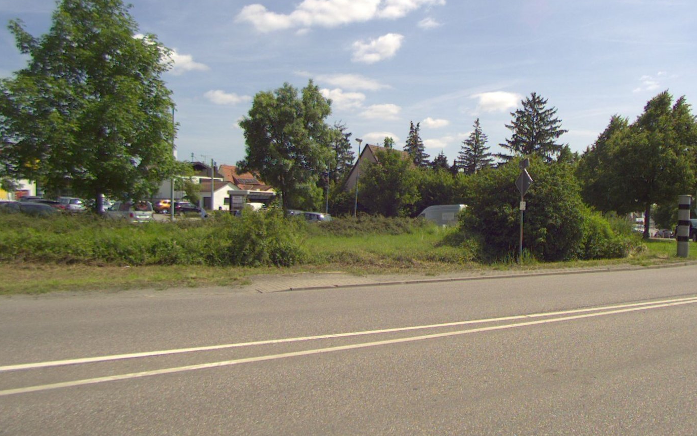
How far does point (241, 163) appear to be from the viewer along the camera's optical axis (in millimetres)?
27328

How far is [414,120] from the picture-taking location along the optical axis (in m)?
73.1

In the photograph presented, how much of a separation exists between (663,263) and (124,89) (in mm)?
19573

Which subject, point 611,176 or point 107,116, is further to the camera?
point 611,176

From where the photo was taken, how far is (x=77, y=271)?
497 inches

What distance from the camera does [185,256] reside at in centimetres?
1471

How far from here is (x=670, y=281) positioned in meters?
11.2

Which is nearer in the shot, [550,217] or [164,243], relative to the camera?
[164,243]

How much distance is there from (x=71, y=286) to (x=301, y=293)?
4404mm

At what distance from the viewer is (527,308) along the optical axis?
7.96 m

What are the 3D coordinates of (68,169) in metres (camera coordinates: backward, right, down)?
(-18.87, -10.07, -1.69)

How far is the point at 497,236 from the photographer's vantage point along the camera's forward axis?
821 inches

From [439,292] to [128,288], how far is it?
5871 millimetres

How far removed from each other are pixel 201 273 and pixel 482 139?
64710mm

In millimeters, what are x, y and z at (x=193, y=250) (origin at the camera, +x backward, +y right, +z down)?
(-14962, -4500, 911)

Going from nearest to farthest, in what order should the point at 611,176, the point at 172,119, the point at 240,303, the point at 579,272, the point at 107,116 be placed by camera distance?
1. the point at 240,303
2. the point at 579,272
3. the point at 107,116
4. the point at 172,119
5. the point at 611,176

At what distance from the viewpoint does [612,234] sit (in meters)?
22.7

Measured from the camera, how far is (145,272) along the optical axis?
42.8ft

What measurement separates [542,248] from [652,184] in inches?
643

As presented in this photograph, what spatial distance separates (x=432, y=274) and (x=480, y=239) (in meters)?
10.6

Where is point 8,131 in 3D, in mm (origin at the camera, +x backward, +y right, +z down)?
(-20362, -13078, -3202)

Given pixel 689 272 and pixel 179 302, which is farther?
pixel 689 272

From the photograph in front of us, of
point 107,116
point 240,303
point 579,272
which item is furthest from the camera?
point 107,116
